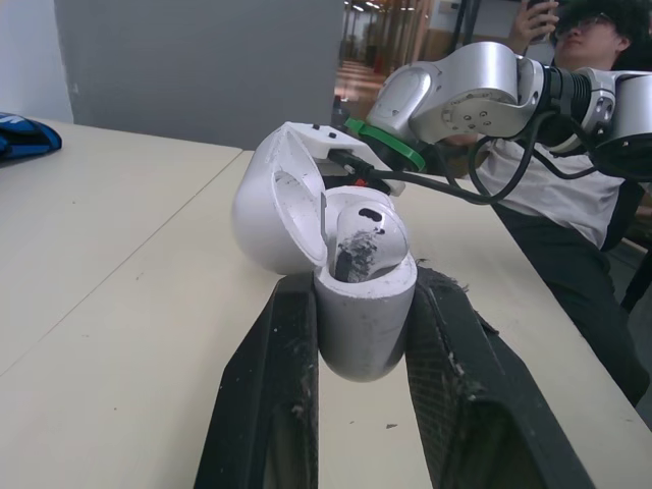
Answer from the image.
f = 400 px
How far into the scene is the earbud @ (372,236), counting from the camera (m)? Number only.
0.076
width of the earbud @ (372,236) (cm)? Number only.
1.4
